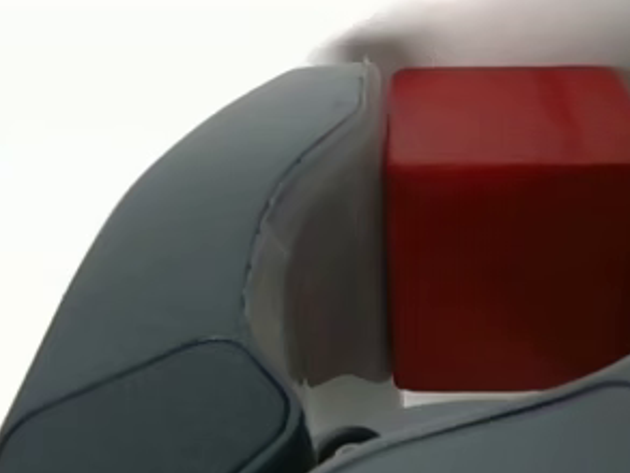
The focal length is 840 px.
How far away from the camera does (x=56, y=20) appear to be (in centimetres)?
15.4

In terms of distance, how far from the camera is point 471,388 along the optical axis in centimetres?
12.7

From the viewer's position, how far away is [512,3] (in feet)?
0.462

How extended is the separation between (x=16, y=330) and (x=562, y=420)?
154mm

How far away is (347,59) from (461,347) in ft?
0.187

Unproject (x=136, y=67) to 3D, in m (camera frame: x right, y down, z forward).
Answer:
(-0.033, -0.031, 0.156)

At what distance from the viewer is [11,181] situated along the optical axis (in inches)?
6.78

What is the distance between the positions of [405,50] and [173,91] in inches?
1.74

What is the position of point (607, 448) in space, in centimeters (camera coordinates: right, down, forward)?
(2.1, 1.5, 6.0)

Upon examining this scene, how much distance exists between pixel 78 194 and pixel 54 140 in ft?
0.040

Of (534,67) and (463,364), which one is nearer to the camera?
(463,364)

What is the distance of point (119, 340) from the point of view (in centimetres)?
7.9

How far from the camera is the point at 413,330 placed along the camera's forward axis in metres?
0.123

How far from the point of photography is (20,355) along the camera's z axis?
19.5 cm

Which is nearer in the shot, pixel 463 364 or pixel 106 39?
pixel 463 364

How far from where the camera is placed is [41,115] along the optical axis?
0.164 m

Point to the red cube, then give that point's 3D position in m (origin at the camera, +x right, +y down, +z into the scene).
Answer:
[519, 216], at (0.028, -0.003, 0.113)
